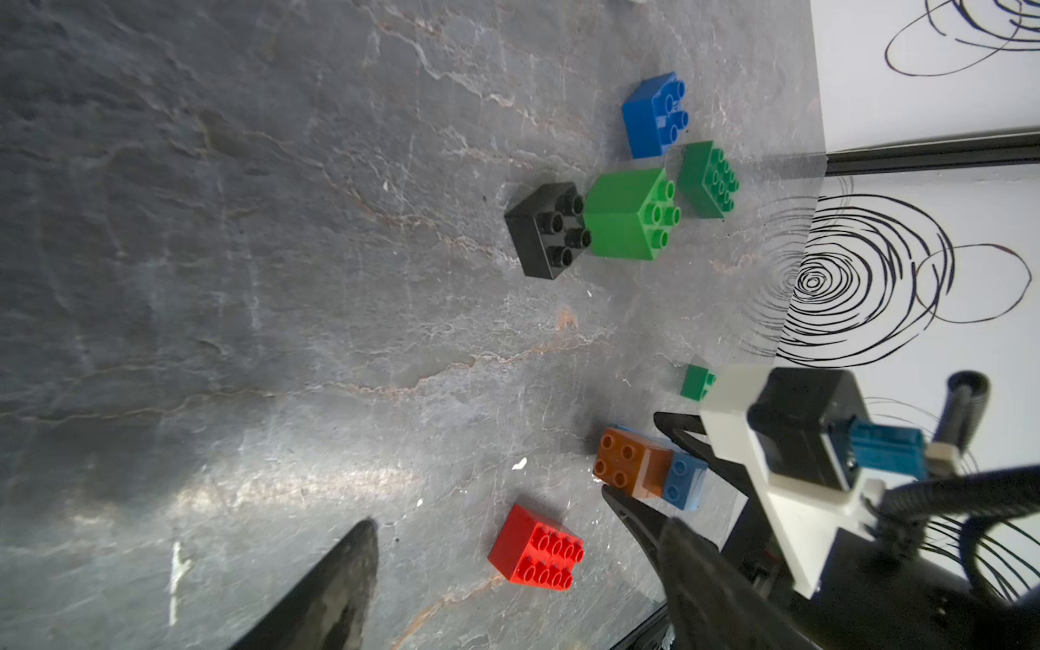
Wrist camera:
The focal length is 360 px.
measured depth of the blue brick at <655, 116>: 20.6 cm
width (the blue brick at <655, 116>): 3.8 cm
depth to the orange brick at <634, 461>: 23.7 cm
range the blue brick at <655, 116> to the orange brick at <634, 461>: 19.6 cm
